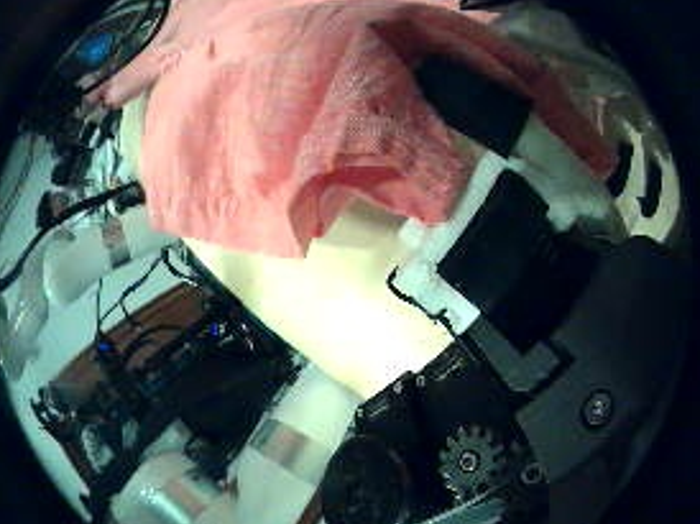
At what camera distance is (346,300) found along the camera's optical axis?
156 millimetres

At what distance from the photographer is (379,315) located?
149 mm

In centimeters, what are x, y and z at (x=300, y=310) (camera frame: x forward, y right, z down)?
(18.4, -5.0, 4.8)

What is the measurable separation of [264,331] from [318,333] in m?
0.194

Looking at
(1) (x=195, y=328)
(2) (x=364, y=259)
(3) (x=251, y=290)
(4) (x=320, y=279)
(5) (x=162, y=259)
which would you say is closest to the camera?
(2) (x=364, y=259)

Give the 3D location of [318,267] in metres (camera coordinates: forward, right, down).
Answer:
(0.153, -0.026, 0.004)

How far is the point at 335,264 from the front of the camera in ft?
0.476

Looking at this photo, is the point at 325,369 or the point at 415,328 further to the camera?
the point at 325,369

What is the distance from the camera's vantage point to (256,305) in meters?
0.214

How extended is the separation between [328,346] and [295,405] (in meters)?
0.090

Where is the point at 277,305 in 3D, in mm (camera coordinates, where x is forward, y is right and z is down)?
(196, -79, 47)

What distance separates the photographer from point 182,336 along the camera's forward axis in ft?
0.753

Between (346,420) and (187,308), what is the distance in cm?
167.7

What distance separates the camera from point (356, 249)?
0.133 metres

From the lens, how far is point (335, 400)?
0.202m

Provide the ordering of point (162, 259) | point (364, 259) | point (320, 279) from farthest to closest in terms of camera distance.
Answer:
point (162, 259), point (320, 279), point (364, 259)

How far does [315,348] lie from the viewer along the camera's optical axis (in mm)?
202

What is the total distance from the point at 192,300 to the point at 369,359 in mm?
1748

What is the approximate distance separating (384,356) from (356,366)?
0.136 feet

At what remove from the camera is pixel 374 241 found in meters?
0.126

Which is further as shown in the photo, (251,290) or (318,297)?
(251,290)

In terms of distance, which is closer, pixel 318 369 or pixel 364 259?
pixel 364 259

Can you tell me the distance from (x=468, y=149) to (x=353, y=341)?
6.74 inches
